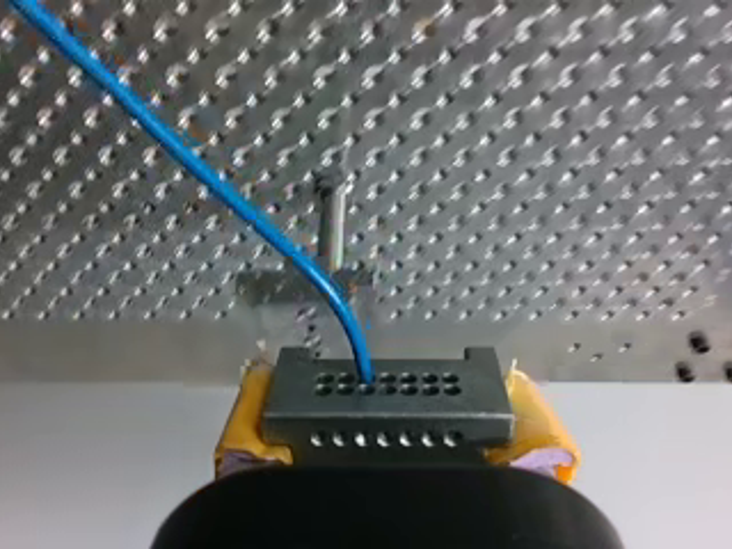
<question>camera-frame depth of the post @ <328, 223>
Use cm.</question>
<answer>31.2 cm</answer>
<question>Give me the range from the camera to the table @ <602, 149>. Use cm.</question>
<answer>31.3 cm</answer>
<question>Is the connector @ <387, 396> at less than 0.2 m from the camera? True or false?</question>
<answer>true</answer>
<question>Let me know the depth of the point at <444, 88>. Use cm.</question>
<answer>29.0 cm</answer>
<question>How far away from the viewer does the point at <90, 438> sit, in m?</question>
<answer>0.662 m</answer>
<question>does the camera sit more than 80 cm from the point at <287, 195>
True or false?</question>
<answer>false</answer>
